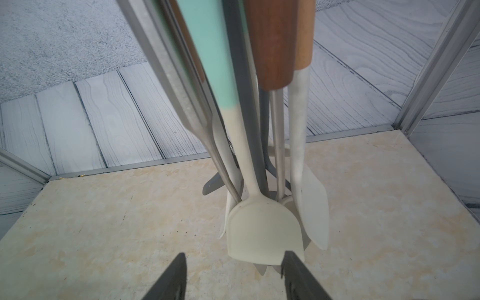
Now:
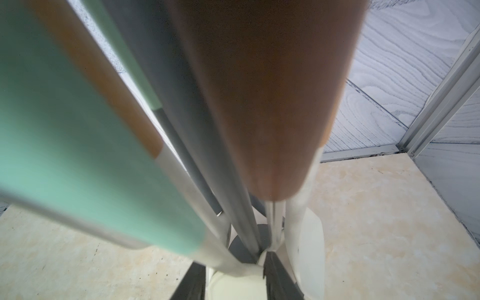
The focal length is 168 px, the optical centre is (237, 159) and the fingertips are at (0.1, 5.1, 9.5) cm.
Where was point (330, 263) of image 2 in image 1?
[328, 218]
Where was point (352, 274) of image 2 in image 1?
[347, 226]
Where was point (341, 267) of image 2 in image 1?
[338, 221]
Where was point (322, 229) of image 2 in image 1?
[324, 189]
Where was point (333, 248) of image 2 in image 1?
[331, 206]
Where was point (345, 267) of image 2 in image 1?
[341, 220]
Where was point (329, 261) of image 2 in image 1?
[329, 215]
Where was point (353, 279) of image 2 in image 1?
[348, 229]
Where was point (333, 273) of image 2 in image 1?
[330, 225]
